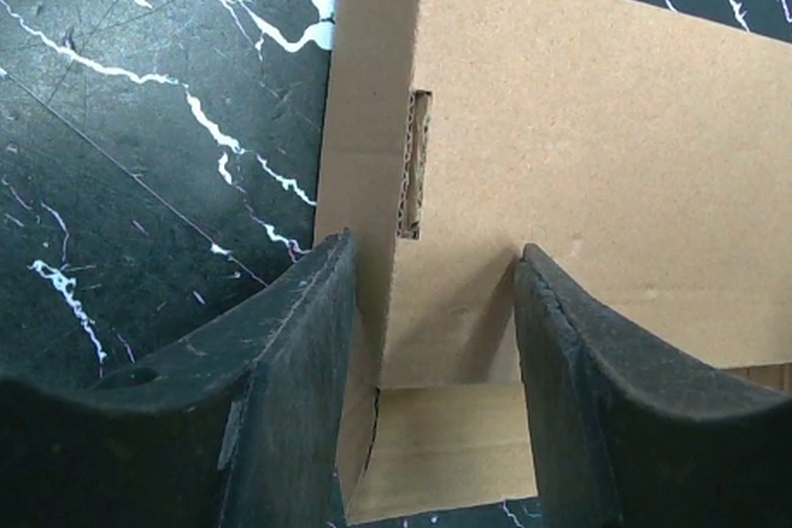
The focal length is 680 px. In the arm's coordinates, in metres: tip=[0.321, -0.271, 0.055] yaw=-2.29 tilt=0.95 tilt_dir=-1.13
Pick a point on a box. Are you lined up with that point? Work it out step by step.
Box: pixel (706, 168)
Spot straight below the gripper: (431, 257)
Offset right in the image ≈ 0.073 m
Offset up in the image ≈ 0.020 m
Image right, in the arm's axes = (cos(yaw), sin(yaw)) = (cos(-2.29), sin(-2.29)) = (-0.659, -0.752)
Image up, in the arm's axes = (-sin(yaw), cos(yaw)) = (0.752, -0.659)
Move = offset right × image right + offset up × image up = 0.073 × (-0.659, -0.752) + 0.020 × (0.752, -0.659) = (-0.033, -0.068) m
New position = tip + move = (0.321, -0.271) + (-0.033, -0.068) = (0.288, -0.339) m
Length of the move = √((-0.033)² + (-0.068)²) = 0.076 m
Lined up (within 0.02 m)? 0.076 ≥ 0.02, so no
